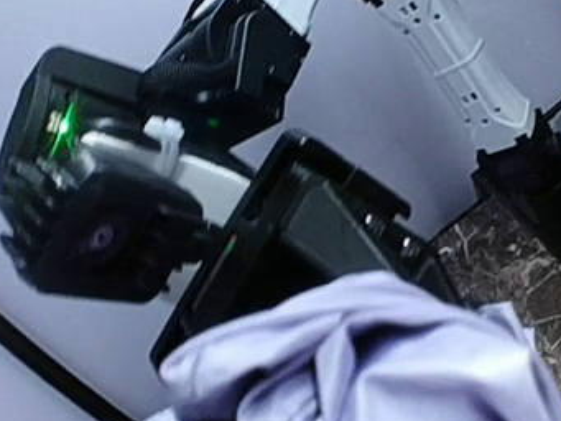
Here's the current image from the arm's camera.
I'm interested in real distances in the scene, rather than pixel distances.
The spot at (x=97, y=337) lies at a distance from the spot at (x=150, y=415) of about 18.1 centimetres.
The distance from the camera to the spot at (x=132, y=382) is 92.4 centimetres.
The segment joining the spot at (x=421, y=199) and the spot at (x=364, y=55) has a length of 23.3 centimetres.
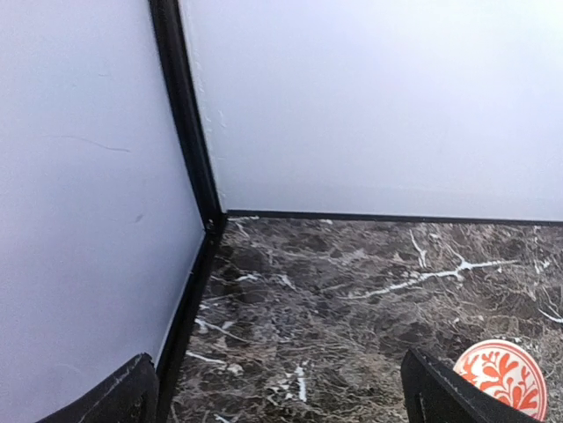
The spot at (x=217, y=75) lies at a distance from the spot at (x=151, y=100) of about 9.6 centimetres.
The distance from the camera to the spot at (x=226, y=22) is 31.9 centimetres.
The segment joining the spot at (x=313, y=346) and the spot at (x=427, y=260) has a length of 20.0 centimetres.
